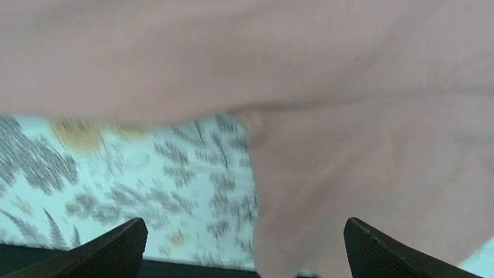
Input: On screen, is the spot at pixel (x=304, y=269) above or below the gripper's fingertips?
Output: Below.
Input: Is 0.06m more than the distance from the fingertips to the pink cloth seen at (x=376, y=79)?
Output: No.
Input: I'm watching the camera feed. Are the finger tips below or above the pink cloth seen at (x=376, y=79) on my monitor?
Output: Below.
